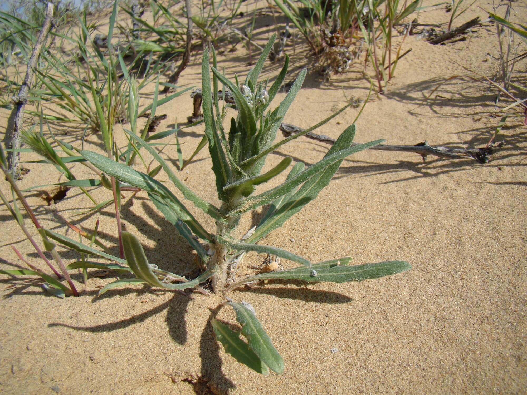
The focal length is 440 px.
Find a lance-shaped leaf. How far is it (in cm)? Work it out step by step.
Position in the image: (333, 271)
Edges: (229, 287), (411, 267)
Apparent size = sqrt((411 - 229)^2 + (287 - 267)^2) = 183 px
Actual size: about 10.6 cm
Distance = focal length * actual size / apparent size = 440 * 10.6 / 183 = 25.5 cm
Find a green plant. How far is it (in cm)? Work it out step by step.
Position in the image: (237, 201)
Edges: (227, 351), (272, 38)
Apparent size = sqrt((272 - 227)^2 + (351 - 38)^2) = 316 px
Actual size: about 17.8 cm
Distance = focal length * actual size / apparent size = 440 * 17.8 / 316 = 24.8 cm
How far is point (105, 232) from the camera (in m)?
0.302
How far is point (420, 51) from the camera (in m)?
0.461
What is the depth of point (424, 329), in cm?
23.8
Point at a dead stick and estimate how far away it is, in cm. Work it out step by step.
Position in the image: (323, 137)
Edges: (194, 105), (487, 158)
Apparent size = sqrt((487 - 194)^2 + (158 - 105)^2) = 298 px
Actual size: about 22.3 cm
Distance = focal length * actual size / apparent size = 440 * 22.3 / 298 = 32.9 cm
